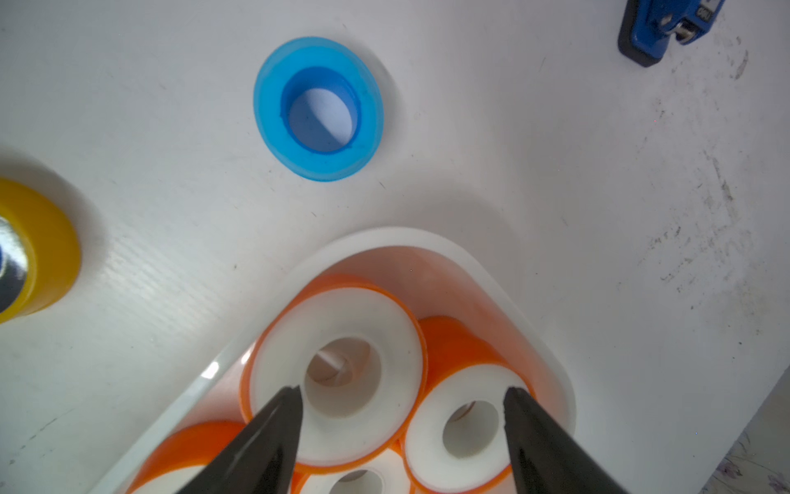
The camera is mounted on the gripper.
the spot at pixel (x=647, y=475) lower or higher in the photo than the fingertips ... lower
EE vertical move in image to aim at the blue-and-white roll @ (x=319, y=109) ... up
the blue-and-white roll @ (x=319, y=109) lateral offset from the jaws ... left by 4.0 centimetres
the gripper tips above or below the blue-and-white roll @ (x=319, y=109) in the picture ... below
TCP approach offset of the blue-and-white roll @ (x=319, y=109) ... 8.9 centimetres
